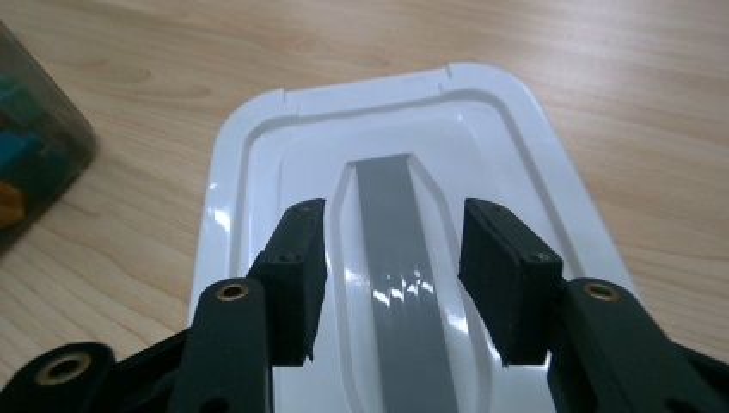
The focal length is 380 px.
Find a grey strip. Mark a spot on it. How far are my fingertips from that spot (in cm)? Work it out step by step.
Where the fingertips would meet: pixel (392, 228), depth ≈ 11.2 cm
Grey strip: pixel (418, 391), depth ≈ 13.1 cm
Forward = object depth − fingertip depth = 13.1 − 11.2 = 1.9 cm
Right of the fingertips ≈ 1.1 cm
Down from the fingertips ≈ 5.9 cm
Straight-line distance = √(forward² + right² + down²) = √(1.9² + 1.1² + 5.9²) = 6.3 cm
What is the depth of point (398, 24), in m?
0.25
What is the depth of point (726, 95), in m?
0.19
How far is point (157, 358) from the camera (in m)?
0.06
